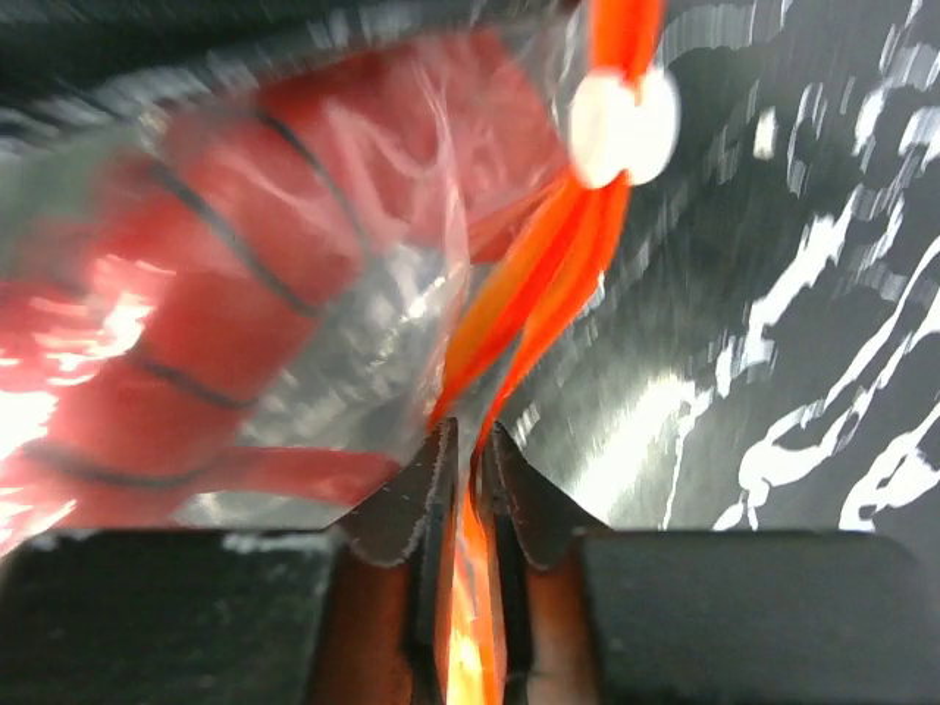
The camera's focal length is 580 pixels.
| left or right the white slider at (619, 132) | Right |
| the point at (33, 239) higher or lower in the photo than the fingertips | Higher |
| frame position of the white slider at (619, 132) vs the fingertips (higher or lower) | Higher |
